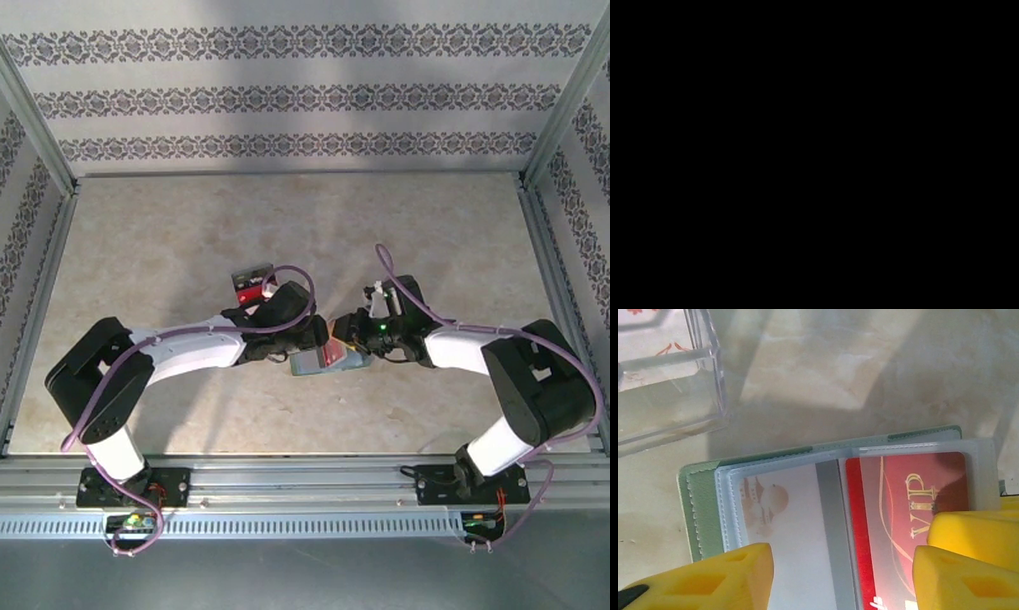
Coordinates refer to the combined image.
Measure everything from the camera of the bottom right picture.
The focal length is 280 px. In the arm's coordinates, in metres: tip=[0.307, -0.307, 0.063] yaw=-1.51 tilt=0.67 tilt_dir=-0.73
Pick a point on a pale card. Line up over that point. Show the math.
Pale card: at (778, 519)
Where the gripper would land: (803, 532)
Gap right in the image ≈ -0.012 m
Gap up in the image ≈ 0.007 m
Image right, in the arm's axes = (cos(yaw), sin(yaw)) = (cos(-1.51), sin(-1.51)) = (0.061, -0.998)
Image up, in the arm's axes = (-sin(yaw), cos(yaw)) = (0.998, 0.061)
Move = gap right × image right + gap up × image up = -0.012 × (0.061, -0.998) + 0.007 × (0.998, 0.061) = (0.006, 0.012) m
Target = tip + move = (0.307, -0.307) + (0.006, 0.012) = (0.313, -0.295) m
Distance to move = √(0.006² + 0.012²) = 0.013 m
Lined up to begin with (within 0.02 m)? 0.013 < 0.02, so yes
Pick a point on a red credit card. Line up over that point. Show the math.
Red credit card: at (902, 519)
Where the gripper would land: (803, 532)
Gap right in the image ≈ 0.034 m
Gap up in the image ≈ 0.008 m
Image right, in the arm's axes = (cos(yaw), sin(yaw)) = (cos(-1.51), sin(-1.51)) = (0.061, -0.998)
Image up, in the arm's axes = (-sin(yaw), cos(yaw)) = (0.998, 0.061)
Move = gap right × image right + gap up × image up = 0.034 × (0.061, -0.998) + 0.008 × (0.998, 0.061) = (0.010, -0.033) m
Target = tip + move = (0.307, -0.307) + (0.010, -0.033) = (0.317, -0.340) m
Distance to move = √(0.010² + (-0.033)²) = 0.034 m
Lined up to begin with (within 0.02 m)? 0.034 ≥ 0.02, so no
